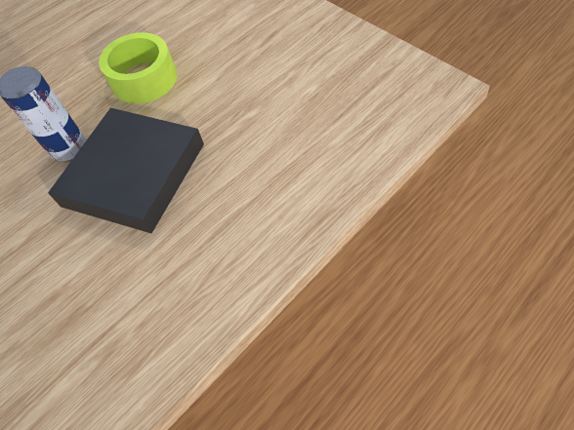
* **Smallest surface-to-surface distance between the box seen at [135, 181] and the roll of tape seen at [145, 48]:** 41 millimeters
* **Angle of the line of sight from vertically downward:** 32°
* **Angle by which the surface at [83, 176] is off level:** 0°
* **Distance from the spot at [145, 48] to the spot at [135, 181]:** 260 millimeters
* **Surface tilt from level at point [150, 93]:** 90°
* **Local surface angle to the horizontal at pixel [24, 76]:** 0°
